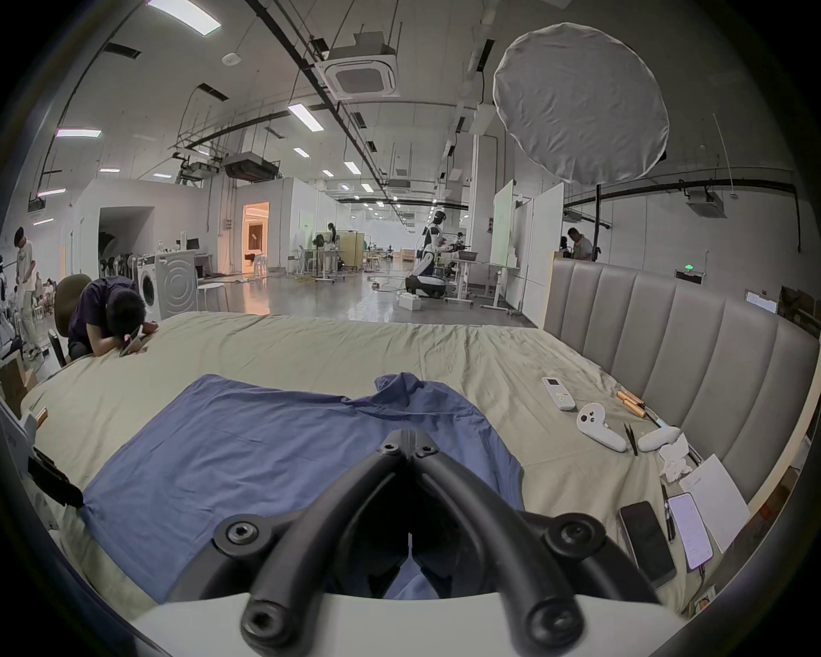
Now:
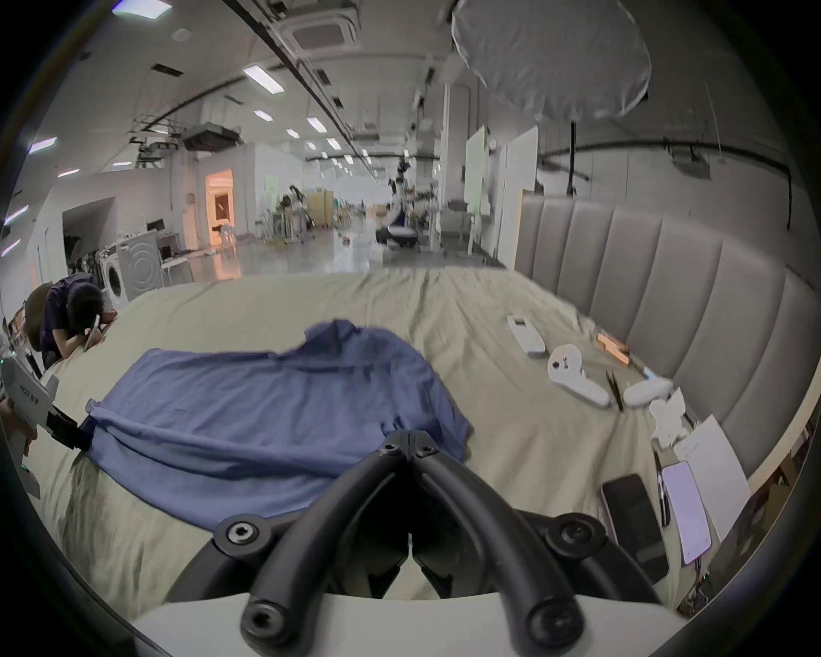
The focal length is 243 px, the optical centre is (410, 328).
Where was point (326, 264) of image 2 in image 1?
[352, 306]
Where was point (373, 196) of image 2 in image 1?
[401, 241]
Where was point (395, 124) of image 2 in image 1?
[425, 171]
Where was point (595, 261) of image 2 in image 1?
[618, 325]
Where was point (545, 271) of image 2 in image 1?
[573, 333]
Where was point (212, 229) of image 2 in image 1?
[245, 257]
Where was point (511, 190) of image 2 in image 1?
[537, 244]
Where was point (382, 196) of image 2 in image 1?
[409, 241]
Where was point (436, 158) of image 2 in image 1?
[464, 207]
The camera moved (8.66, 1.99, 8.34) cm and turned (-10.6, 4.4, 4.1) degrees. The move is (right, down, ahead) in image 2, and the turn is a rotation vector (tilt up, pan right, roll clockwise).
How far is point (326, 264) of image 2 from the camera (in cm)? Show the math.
Same point in image 1: (352, 306)
Lens distortion: small
With the camera's turn undone = (352, 306) rotated by (10.6, -4.4, -4.1) degrees = (326, 264)
Shift in x = 326 - 326 = 0 px, too small to triangulate
Depth: about 310.6 cm
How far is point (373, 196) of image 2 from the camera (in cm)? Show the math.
Same point in image 1: (401, 241)
Lens distortion: too large to triangulate
Depth: about 601.8 cm
